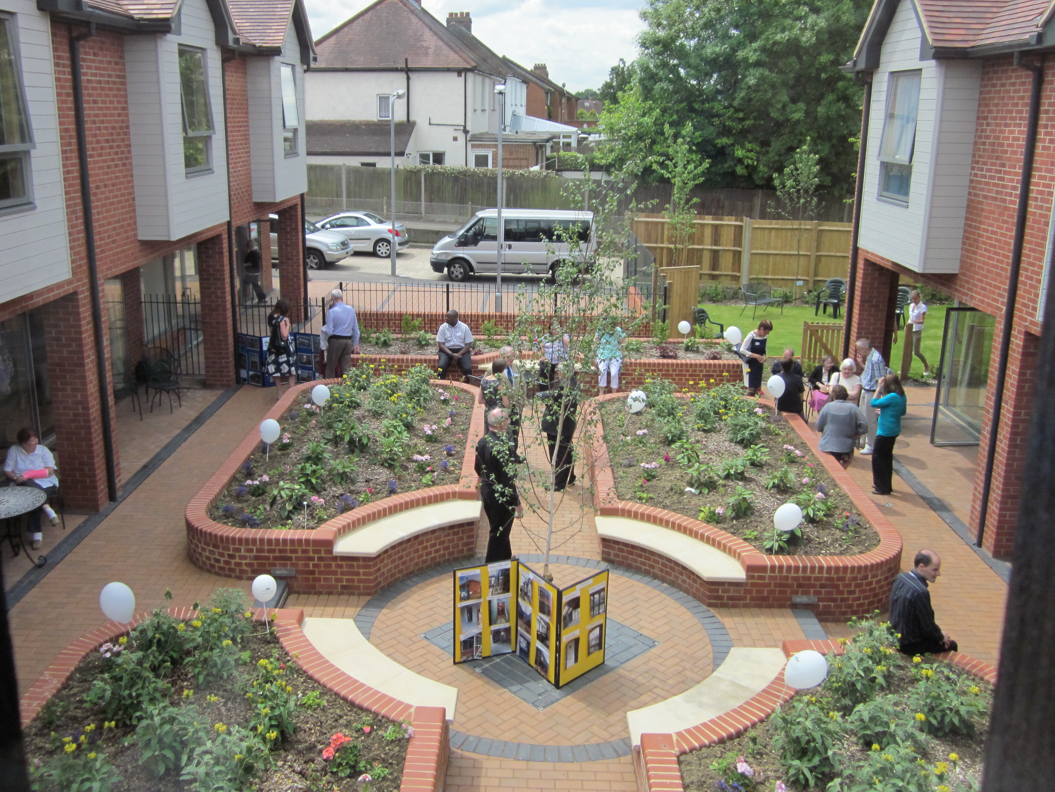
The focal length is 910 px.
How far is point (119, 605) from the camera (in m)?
6.238
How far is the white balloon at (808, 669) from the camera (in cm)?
587.9
